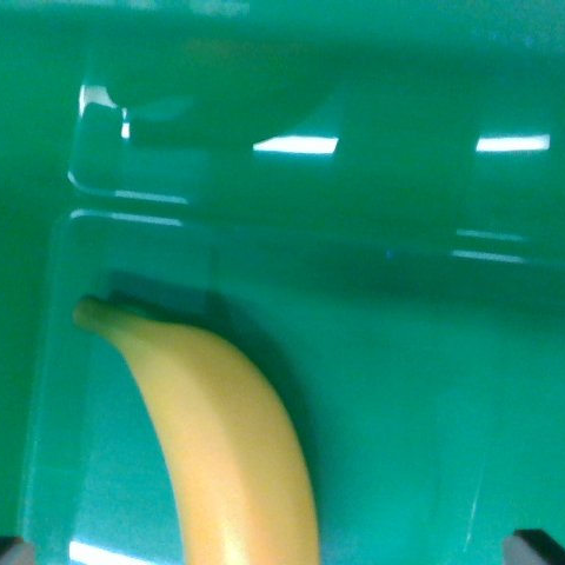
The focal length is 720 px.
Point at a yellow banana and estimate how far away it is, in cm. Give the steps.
Pixel: (227, 453)
Edges: (162, 449), (277, 397)
Size in the image = √((277 - 162)² + (449 - 397)²) = 126 px
True size ≈ 3.6 cm
Depth = focal length × true size / size in the image = 720 × 3.6 / 126 = 20.6 cm
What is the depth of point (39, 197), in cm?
21.0
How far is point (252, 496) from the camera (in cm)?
19.0
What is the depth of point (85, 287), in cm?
22.5
